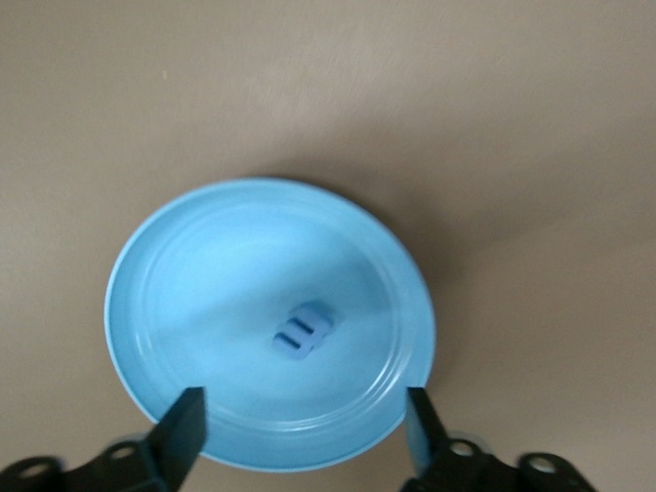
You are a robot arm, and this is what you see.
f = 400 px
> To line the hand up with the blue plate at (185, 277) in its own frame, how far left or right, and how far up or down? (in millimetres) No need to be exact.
80 mm to the left; 39 mm up.
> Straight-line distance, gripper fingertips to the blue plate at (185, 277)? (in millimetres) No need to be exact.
122 mm.
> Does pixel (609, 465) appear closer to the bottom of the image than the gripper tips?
Yes.
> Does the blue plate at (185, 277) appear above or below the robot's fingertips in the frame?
Above.
